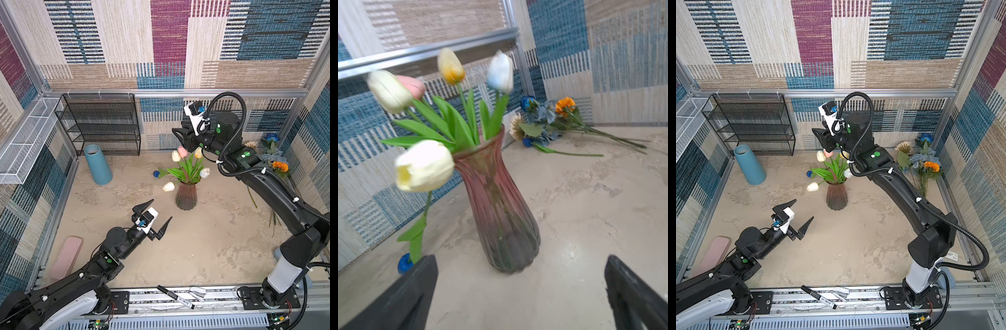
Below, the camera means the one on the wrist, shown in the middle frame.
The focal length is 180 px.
Prompt: which way in the cam pic up or down so the jaws face the tulips @ (423, 165)
Reply in plain English.
Response: In the gripper's camera frame, the direction toward the tulips @ (423, 165) is up.

Prompt: how far sideways is the tulips @ (423, 165) from the tool tip
(Unit: centimetres) Roughly is fine. Reply in plain English.
Response: To line the gripper up with the tulips @ (423, 165), it needs to move 6 cm left.

Prompt: how far ahead of the gripper tips is the tulips @ (423, 165) along its axis
(Unit: centimetres) Roughly is fine. Reply in plain English.
Response: The fingertips would draw even with the tulips @ (423, 165) after a forward move of 5 cm.

Prompt: to reach the vase @ (499, 217) do the jaws go right?
Response: No.

